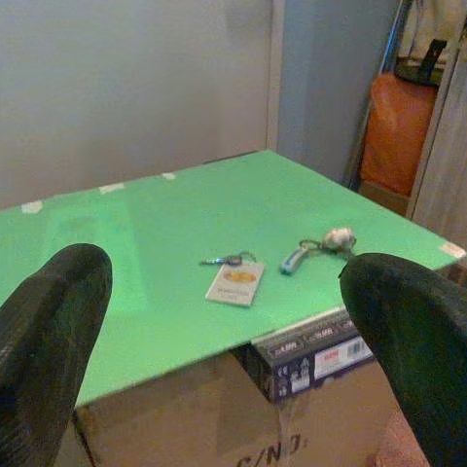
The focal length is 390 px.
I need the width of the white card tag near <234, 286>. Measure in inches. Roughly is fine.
My estimate is 2 inches.
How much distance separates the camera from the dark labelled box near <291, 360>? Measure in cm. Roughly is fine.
36 centimeters or so.
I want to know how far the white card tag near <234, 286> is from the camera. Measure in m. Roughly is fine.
It's about 0.46 meters away.
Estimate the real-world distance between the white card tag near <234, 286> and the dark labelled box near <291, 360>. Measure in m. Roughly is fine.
Straight line: 0.12 meters.
